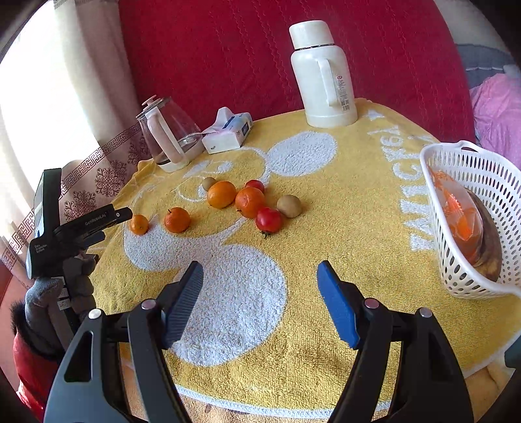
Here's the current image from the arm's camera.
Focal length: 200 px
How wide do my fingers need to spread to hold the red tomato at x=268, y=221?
Close to 3 centimeters.
